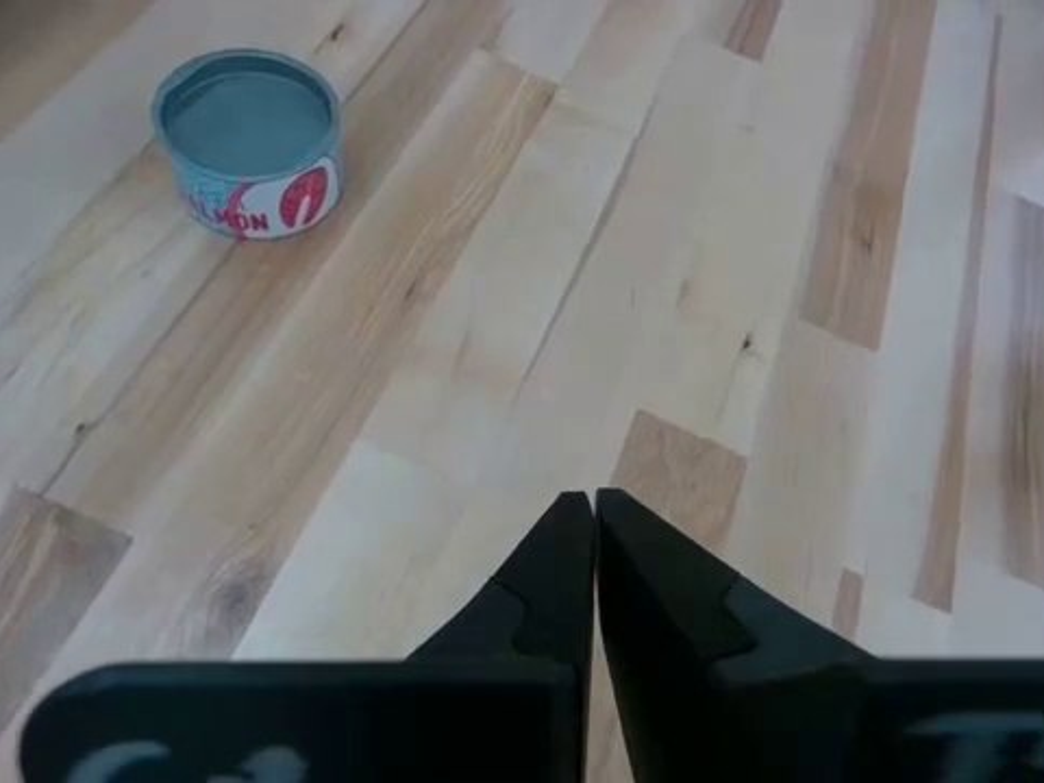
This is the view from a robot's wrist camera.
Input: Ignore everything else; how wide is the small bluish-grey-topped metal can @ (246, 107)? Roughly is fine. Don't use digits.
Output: six centimetres
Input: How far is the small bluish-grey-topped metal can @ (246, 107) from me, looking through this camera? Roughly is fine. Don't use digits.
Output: twenty-six centimetres
